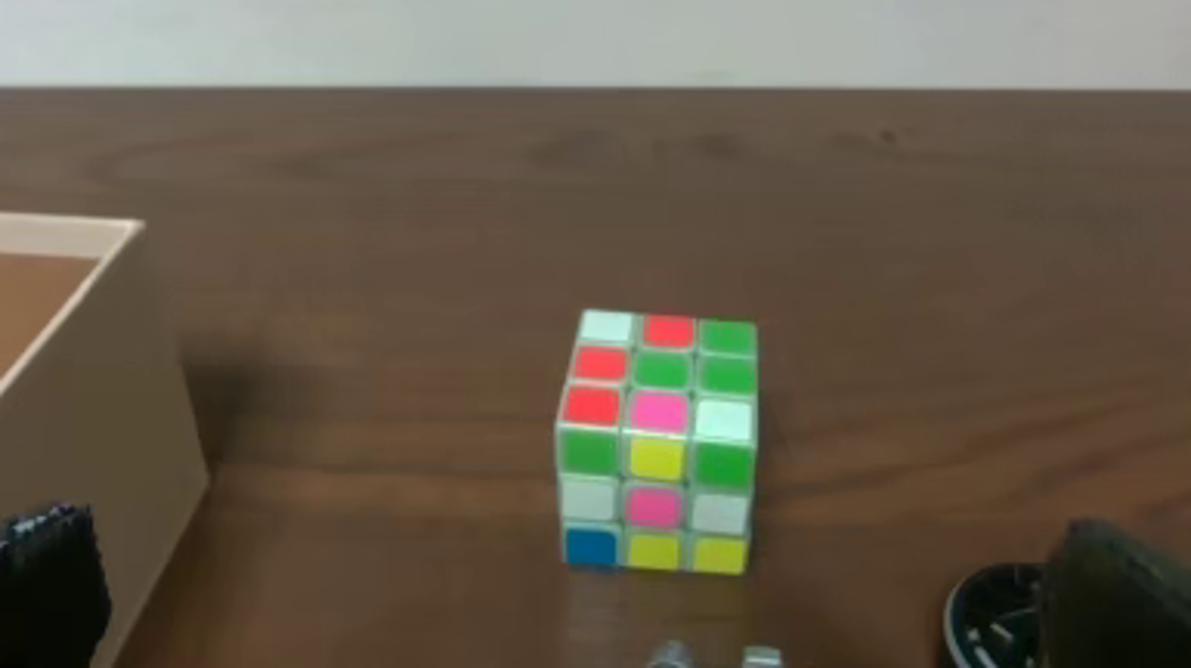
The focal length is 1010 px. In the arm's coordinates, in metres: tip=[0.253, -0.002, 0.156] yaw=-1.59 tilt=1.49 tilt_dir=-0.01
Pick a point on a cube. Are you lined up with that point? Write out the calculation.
Cube: at (663, 388)
Spot straight below the gripper: below the image
Gap right in the image ≈ 0.023 m
Gap up in the image ≈ 0.161 m
Image right, in the arm's axes = (cos(yaw), sin(yaw)) = (cos(-1.59), sin(-1.59)) = (-0.019, -1.000)
Image up, in the arm's axes = (-sin(yaw), cos(yaw)) = (1.000, -0.019)
Move = gap right × image right + gap up × image up = 0.023 × (-0.019, -1.000) + 0.161 × (1.000, -0.019) = (0.161, -0.026) m
Goal = tip + move = (0.253, -0.002) + (0.161, -0.026) = (0.414, -0.028) m
Length of the move = √(0.161² + (-0.026)²) = 0.163 m
Lined up (within 0.02 m)? 0.163 ≥ 0.02, so no
